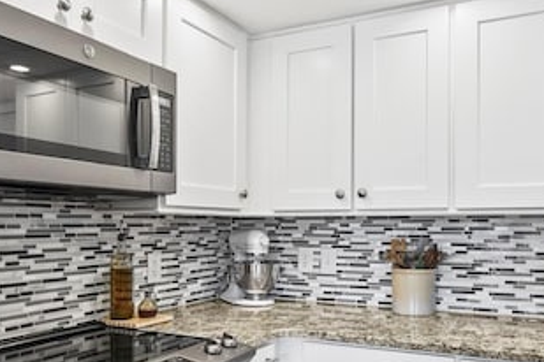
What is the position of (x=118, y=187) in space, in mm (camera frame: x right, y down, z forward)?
(-450, 23, 1580)

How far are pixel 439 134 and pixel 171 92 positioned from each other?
3.31 feet

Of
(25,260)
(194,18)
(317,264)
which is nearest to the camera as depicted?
(25,260)

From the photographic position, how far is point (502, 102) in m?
1.93

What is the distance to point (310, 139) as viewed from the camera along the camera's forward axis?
229 centimetres

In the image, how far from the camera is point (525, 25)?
191cm

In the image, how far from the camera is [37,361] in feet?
4.78

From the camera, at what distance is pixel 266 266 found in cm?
240

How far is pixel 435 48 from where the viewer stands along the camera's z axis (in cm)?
206

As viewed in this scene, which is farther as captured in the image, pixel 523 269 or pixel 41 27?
pixel 523 269

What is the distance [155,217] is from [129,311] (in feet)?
1.51

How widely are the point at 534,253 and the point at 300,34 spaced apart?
1.35 m

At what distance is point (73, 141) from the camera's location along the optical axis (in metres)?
1.45

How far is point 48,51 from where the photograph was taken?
4.57 ft

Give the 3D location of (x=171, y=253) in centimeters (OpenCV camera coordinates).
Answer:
(-44, 33, 232)

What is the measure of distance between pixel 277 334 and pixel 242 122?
97 centimetres

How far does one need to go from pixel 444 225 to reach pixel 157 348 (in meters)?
1.32

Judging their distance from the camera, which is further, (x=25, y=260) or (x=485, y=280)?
(x=485, y=280)

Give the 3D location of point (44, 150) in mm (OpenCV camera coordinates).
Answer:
(-572, -74, 1365)

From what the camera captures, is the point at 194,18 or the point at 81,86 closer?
the point at 81,86

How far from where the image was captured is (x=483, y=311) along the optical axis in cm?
214

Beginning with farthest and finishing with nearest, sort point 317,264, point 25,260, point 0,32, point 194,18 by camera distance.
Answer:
point 317,264, point 194,18, point 25,260, point 0,32

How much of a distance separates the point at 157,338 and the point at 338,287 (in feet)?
3.29
